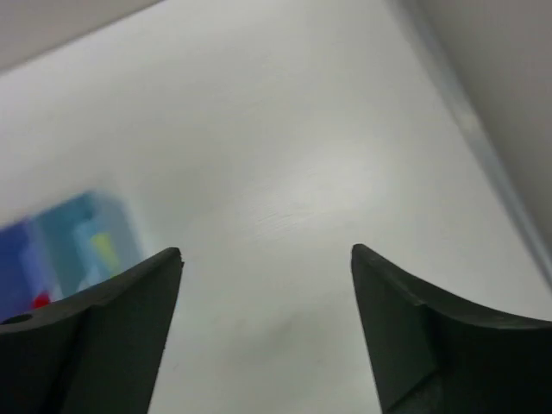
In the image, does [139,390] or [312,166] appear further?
[312,166]

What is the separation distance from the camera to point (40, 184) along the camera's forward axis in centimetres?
45.0

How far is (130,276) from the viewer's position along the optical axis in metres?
0.106

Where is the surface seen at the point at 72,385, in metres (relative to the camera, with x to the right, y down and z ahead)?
(-0.043, 0.037, 0.070)

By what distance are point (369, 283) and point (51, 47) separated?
0.552 meters

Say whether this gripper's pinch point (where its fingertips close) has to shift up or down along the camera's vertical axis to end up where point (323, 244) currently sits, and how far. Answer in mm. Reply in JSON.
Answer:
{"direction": "down", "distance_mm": 24}

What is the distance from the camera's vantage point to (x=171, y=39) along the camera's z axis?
0.471 metres

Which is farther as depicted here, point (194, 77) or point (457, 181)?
point (194, 77)

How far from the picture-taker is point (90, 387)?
7.7 centimetres

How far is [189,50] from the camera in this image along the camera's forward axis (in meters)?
0.466

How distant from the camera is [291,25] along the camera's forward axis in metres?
0.464

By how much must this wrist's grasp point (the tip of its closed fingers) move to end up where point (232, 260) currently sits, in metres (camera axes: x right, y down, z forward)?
(-0.051, 0.044, 0.272)

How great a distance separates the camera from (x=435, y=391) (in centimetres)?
7.1

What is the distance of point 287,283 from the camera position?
41.4 centimetres

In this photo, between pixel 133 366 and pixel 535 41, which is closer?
pixel 133 366

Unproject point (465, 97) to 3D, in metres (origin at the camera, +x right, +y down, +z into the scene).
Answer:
(0.247, -0.147, 0.444)

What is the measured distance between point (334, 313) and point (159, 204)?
0.257 m

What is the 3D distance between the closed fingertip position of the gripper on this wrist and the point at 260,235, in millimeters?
276

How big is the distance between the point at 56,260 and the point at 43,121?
0.200 meters

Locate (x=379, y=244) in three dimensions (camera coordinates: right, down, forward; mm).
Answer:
(124, 43, 414)

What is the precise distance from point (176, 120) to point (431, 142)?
1.091 feet

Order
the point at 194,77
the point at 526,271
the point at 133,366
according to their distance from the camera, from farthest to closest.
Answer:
the point at 194,77 > the point at 526,271 > the point at 133,366

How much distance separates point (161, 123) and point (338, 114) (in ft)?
0.767

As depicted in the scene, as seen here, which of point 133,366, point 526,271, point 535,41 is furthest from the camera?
point 526,271

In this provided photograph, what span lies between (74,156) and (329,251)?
359 mm

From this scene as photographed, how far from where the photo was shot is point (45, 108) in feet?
1.529

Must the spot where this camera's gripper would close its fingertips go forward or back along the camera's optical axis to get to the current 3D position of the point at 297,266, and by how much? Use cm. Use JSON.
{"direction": "forward", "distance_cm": 26.7}
